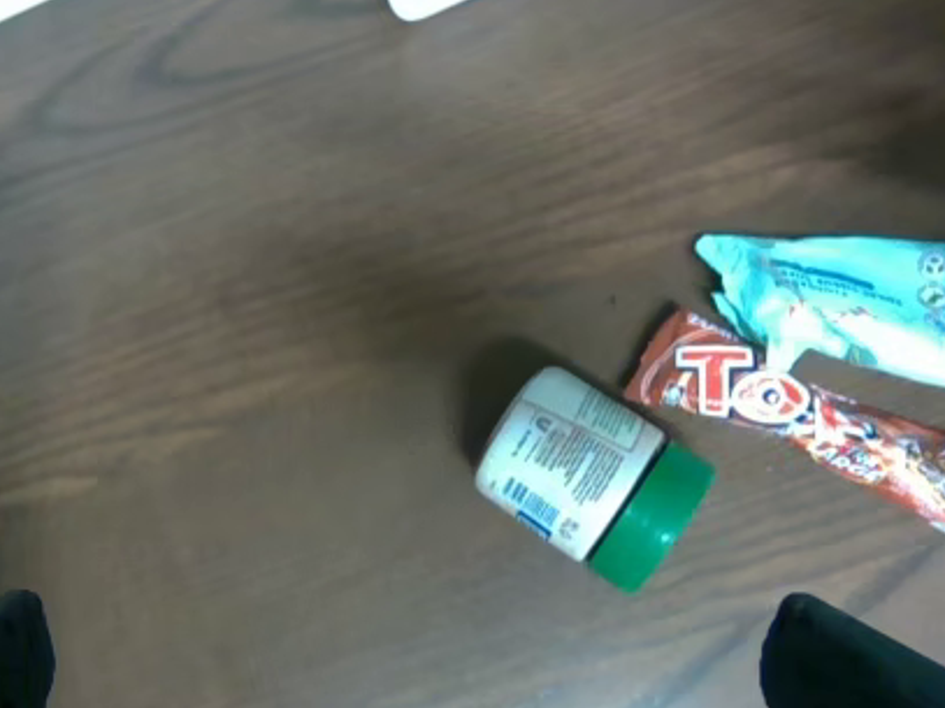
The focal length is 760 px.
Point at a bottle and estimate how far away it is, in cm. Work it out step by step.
Position in the image: (588, 474)
Opposite edges: (502, 417), (679, 535)
Span in pixels = √((679 − 502)² + (535 − 417)²) = 213 px
Actual span ≈ 8.3 cm
Depth = focal length × actual span / span in pixels = 760 × 8.3 / 213 = 29.6 cm
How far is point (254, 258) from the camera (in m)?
0.429
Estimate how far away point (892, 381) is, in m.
0.350
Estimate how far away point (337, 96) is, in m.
0.452
